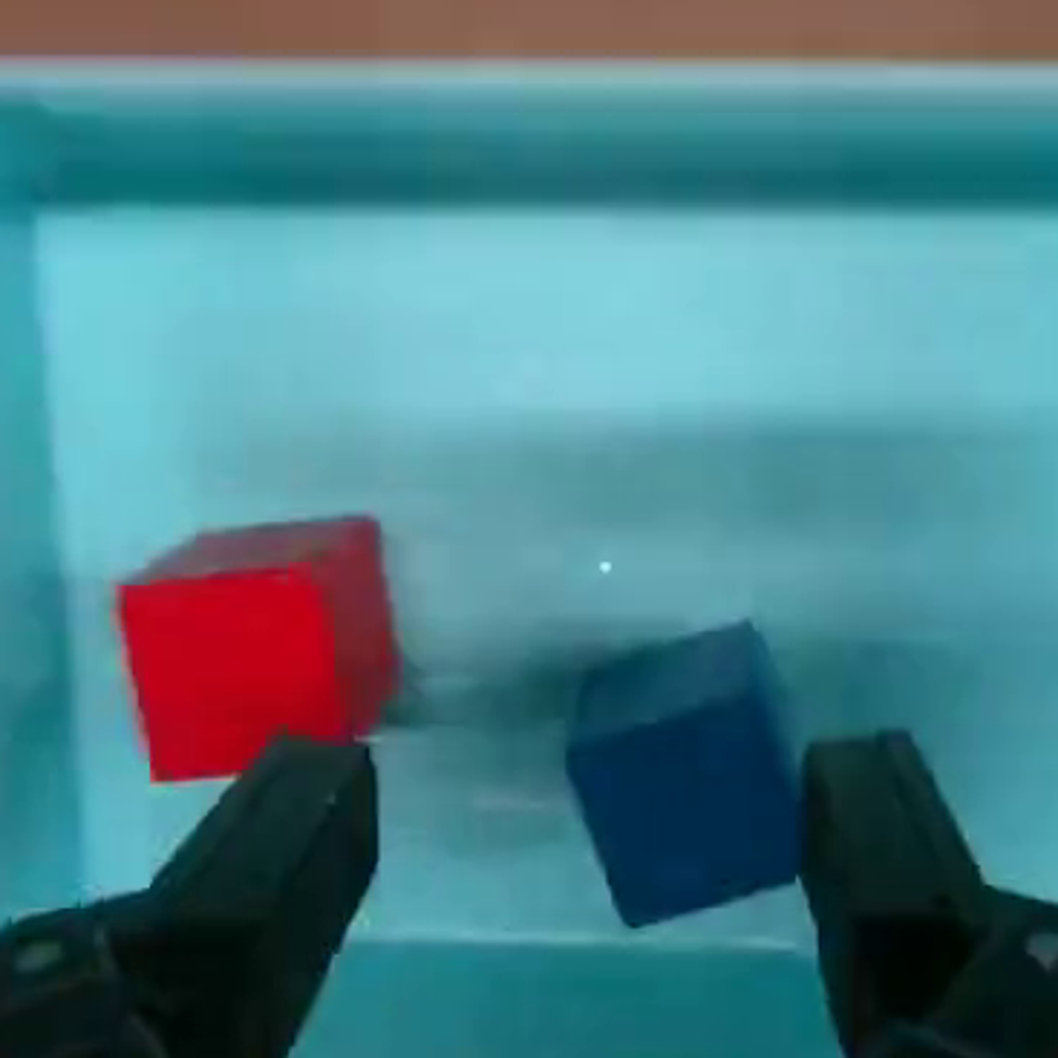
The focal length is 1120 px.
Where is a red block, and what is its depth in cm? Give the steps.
Pixel: (258, 629)
Edges: (129, 666), (389, 629)
Apparent size = √((389 - 129)² + (666 - 629)²) = 263 px
Real size ≈ 6.1 cm
Depth = focal length · real size / apparent size = 1120 · 6.1 / 263 = 26.0 cm
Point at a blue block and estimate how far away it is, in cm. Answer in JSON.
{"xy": [678, 748], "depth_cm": 24.9}
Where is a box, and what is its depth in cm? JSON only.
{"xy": [1056, 393], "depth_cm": 28.8}
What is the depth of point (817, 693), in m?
0.30
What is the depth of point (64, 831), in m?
0.31
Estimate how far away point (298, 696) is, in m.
0.25
